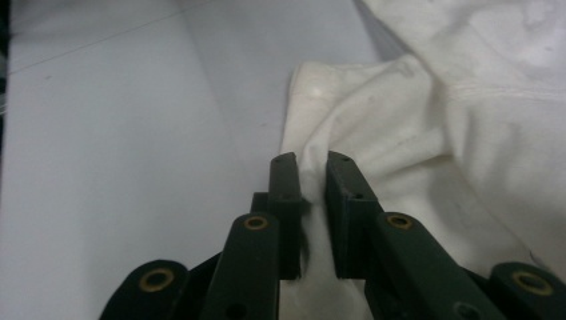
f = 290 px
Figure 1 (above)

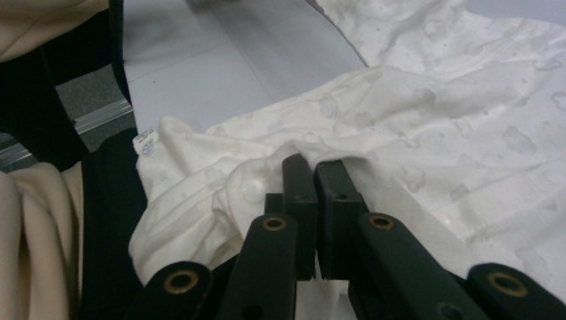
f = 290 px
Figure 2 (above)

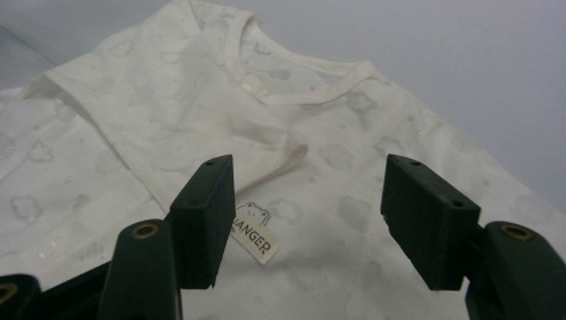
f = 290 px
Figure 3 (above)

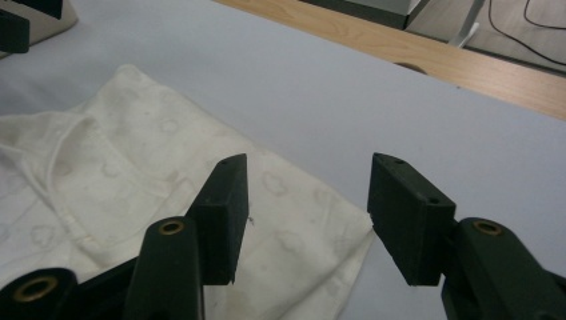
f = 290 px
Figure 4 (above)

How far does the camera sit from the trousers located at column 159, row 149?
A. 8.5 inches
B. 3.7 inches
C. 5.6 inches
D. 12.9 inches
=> A
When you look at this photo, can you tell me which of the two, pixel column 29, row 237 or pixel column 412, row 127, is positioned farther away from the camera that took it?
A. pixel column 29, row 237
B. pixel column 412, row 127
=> B
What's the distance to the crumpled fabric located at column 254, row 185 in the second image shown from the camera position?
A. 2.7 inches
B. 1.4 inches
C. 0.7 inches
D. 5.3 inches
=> D
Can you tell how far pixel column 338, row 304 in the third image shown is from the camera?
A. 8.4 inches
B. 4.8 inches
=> B
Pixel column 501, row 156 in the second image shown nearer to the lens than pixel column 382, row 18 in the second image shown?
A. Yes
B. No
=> A
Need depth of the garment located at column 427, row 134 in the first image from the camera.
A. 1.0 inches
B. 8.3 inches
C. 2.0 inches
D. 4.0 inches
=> D
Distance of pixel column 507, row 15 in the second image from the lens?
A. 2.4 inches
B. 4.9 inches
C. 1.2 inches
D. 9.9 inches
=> D
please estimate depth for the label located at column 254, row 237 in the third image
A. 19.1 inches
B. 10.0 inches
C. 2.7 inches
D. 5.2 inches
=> D
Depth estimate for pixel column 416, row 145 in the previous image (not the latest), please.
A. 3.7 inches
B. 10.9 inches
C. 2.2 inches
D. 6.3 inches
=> D
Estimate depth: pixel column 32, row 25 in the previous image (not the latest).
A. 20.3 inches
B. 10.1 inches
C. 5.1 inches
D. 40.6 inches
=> B
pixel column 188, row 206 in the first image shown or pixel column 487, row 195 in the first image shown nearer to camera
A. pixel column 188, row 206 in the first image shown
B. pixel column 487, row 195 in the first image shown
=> B
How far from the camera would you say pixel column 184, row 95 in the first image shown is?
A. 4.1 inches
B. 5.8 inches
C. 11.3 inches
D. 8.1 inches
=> B
